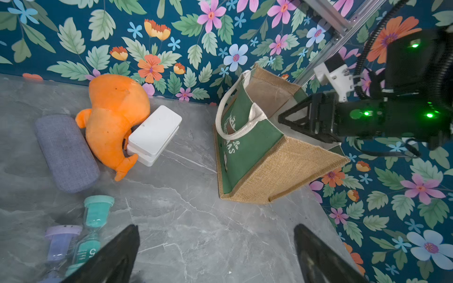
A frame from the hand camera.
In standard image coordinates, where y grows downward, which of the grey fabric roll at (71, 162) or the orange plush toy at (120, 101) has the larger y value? The grey fabric roll.
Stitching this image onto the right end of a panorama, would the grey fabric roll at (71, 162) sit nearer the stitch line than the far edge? Yes.
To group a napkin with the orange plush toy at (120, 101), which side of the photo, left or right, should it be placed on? Left.
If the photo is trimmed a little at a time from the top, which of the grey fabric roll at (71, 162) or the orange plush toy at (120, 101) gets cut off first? The orange plush toy.
